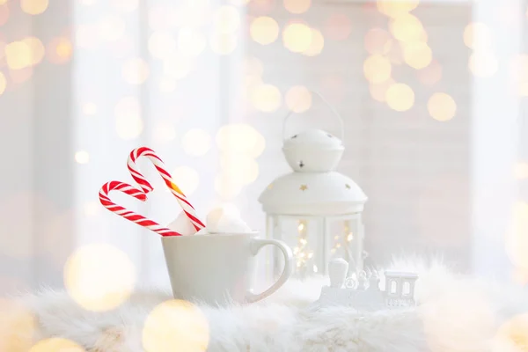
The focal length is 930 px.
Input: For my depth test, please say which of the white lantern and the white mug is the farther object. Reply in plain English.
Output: Probably the white lantern.
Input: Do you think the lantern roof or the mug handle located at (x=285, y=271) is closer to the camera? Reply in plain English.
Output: The mug handle.
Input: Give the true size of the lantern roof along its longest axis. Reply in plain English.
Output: Somewhere around 12.4cm.
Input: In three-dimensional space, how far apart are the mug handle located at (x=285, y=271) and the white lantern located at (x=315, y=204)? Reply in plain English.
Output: The distance is about 19.5cm.
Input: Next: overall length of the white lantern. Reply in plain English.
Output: It comes to about 21.3cm.
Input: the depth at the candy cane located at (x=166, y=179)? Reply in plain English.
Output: Somewhere near 97.0cm.
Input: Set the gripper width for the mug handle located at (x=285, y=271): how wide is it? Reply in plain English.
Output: Somewhere near 4.4cm.
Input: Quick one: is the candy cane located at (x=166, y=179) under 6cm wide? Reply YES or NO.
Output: YES
